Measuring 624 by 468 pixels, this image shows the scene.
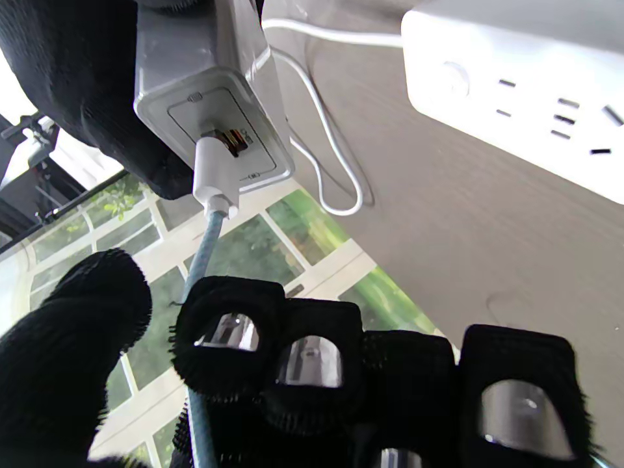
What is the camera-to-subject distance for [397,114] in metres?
0.27

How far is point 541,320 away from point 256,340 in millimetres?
256

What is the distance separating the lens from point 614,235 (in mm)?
162

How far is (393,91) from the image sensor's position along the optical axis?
0.26 meters

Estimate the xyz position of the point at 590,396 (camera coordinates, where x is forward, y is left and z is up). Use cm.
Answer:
(24.9, -20.3, -11.8)

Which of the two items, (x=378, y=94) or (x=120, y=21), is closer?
(x=120, y=21)

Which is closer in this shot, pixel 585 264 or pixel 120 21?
pixel 120 21

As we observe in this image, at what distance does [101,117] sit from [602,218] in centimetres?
21.8

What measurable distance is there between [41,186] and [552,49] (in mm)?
3330

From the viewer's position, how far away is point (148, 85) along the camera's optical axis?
95 mm

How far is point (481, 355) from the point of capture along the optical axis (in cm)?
6.6

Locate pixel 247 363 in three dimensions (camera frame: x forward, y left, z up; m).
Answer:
(0.068, 0.012, -0.025)

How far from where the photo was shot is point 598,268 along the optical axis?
0.18 m

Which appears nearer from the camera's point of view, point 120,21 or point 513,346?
point 513,346

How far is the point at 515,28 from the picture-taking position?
119 mm

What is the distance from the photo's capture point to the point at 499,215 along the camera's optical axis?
9.04 inches

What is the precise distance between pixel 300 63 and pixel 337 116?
6.8 cm
